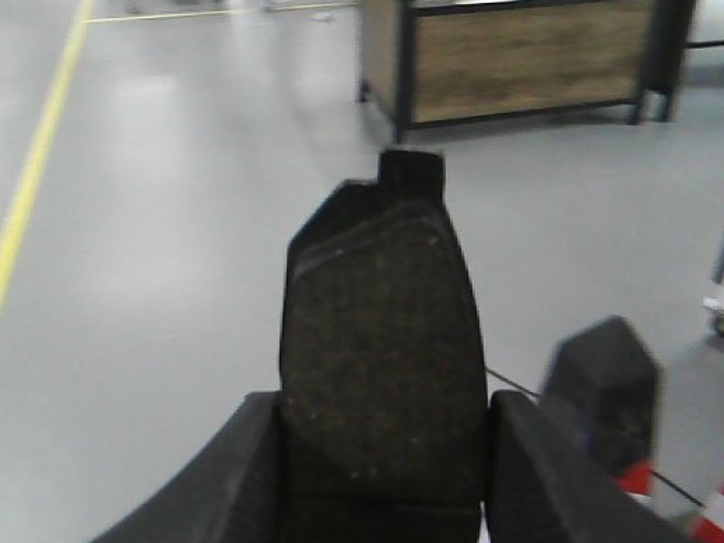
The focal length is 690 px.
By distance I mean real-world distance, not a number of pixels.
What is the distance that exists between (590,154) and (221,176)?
1449mm

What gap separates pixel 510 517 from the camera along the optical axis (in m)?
0.10

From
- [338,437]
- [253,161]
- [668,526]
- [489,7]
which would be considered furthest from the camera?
[253,161]

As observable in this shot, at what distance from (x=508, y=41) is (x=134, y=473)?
2018mm

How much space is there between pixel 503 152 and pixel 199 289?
1394mm

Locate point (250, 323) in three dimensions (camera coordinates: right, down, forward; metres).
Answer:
(-0.298, 0.139, 1.856)

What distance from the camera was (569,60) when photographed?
8.940ft

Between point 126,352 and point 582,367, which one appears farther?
point 126,352

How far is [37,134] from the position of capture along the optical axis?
2.98 m

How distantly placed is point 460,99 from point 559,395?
2084 mm

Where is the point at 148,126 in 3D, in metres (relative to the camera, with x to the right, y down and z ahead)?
(-0.928, -0.634, 3.049)

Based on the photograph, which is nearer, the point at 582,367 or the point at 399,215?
the point at 399,215

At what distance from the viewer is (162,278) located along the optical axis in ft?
6.70

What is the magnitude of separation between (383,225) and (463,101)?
2.71 metres

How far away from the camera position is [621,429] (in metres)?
0.78

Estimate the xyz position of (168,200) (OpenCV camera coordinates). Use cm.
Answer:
(-68.2, -25.1, 246.0)

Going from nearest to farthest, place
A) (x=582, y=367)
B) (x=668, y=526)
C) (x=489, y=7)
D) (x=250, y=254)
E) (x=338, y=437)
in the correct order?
(x=668, y=526) < (x=338, y=437) < (x=582, y=367) < (x=250, y=254) < (x=489, y=7)

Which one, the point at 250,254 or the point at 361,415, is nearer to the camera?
the point at 361,415

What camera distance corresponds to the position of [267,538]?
4.24 inches

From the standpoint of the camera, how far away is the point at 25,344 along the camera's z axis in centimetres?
180.1

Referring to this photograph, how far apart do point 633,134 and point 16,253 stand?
2.38 metres

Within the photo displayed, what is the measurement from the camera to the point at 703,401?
158.6 cm

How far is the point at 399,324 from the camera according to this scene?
0.12 m
